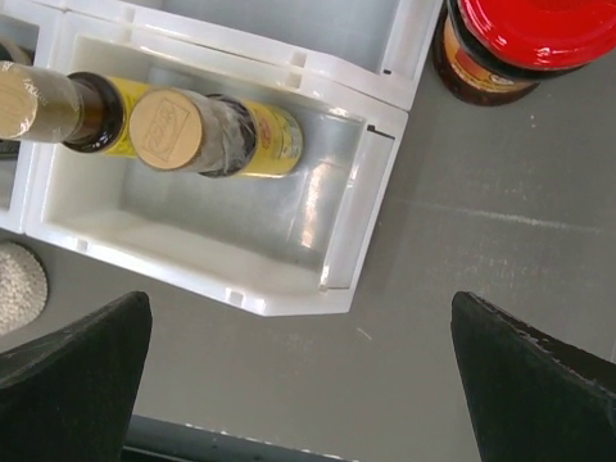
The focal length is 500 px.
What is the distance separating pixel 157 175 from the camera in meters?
0.336

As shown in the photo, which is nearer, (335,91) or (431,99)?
(335,91)

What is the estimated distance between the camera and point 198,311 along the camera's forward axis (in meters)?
0.347

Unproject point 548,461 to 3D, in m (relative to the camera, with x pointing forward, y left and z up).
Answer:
(0.090, -0.044, -0.042)

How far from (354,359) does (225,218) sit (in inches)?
4.99

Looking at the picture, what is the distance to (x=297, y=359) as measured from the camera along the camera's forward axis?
339 mm

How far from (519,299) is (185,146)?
0.761ft

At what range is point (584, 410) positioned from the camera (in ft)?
0.256

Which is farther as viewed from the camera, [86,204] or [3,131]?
[86,204]

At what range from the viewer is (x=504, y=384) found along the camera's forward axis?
0.109 meters

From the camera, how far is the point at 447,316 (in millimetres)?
318

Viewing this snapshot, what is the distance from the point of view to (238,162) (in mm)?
211

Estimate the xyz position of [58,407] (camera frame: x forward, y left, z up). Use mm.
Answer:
(93, 47, -33)

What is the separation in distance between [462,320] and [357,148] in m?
0.152

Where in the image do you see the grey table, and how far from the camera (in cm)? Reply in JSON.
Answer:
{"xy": [570, 244], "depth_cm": 30.0}

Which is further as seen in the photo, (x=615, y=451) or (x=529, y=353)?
(x=529, y=353)

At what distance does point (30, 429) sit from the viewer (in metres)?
0.084

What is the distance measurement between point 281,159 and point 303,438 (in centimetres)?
19.8
